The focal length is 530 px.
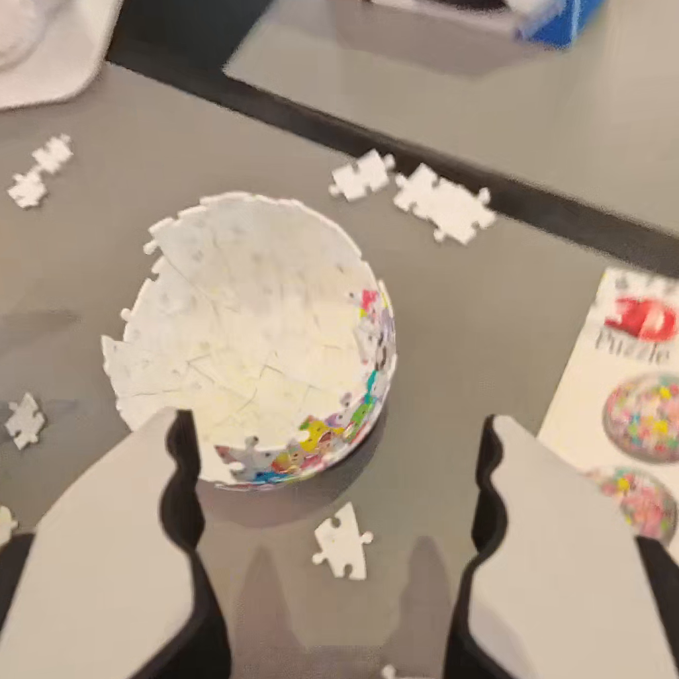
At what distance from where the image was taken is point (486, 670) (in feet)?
0.197

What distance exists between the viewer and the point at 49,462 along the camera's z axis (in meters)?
0.346

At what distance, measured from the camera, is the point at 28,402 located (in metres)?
0.372

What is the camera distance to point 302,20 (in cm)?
45.1

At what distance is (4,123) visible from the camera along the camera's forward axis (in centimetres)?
52.1

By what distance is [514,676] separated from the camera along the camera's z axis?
0.058m

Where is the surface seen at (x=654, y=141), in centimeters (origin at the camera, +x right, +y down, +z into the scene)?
(16.9, -9.7, 31.6)

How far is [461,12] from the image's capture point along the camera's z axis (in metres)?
0.391

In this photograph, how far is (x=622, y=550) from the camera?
0.080 meters

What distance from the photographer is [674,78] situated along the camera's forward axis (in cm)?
32.9
